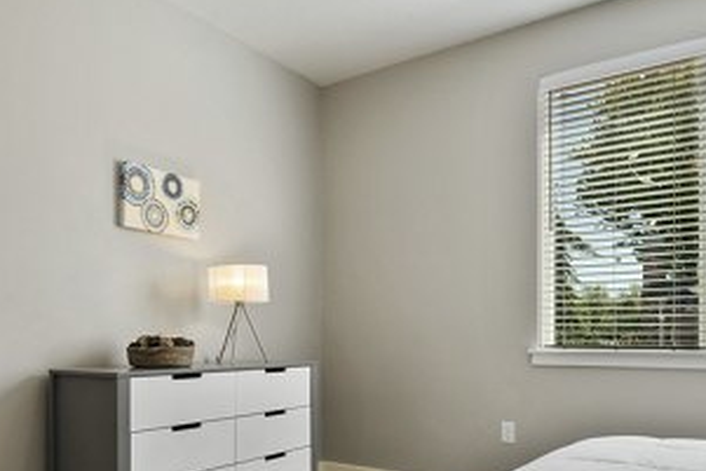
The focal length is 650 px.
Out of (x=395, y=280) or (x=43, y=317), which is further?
(x=395, y=280)

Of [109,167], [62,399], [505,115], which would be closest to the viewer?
[62,399]

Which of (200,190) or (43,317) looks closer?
(43,317)

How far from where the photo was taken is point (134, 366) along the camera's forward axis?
2659mm

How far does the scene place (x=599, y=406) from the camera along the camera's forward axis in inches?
128

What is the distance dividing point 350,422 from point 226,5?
8.20 feet

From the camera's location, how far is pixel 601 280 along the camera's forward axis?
11.1 ft

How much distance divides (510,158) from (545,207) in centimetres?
33

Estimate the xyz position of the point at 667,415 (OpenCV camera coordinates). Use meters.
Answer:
(1.45, 0.85, 3.09)

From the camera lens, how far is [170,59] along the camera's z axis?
3364 mm

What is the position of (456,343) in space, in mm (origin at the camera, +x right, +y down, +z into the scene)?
(573, 624, 3712)

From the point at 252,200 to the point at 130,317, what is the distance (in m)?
1.12

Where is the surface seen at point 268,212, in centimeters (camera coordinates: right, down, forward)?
(-52, -13, 391)

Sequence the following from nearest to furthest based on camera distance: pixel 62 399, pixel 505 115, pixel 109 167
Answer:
1. pixel 62 399
2. pixel 109 167
3. pixel 505 115

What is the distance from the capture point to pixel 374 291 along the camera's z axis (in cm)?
406

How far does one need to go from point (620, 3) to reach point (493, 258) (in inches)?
53.7

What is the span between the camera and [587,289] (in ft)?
11.2

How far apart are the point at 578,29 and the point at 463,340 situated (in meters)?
1.70

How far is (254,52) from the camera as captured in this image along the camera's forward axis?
13.0ft

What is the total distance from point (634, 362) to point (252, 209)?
2154 mm

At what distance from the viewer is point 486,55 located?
3.86 meters

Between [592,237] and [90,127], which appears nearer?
[90,127]

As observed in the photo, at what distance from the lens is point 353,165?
14.0 ft
